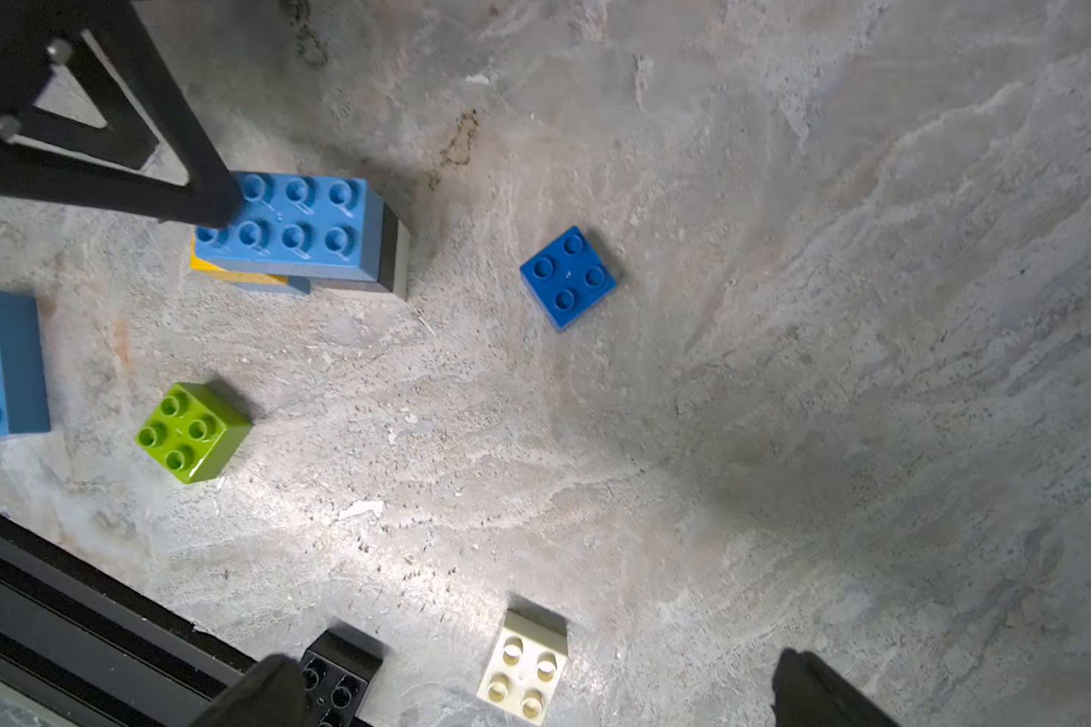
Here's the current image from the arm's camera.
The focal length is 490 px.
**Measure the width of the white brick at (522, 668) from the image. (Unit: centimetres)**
3.3

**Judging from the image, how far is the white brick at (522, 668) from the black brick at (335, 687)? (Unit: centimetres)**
8.3

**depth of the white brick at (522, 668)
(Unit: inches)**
8.7

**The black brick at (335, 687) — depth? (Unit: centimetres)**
21.7

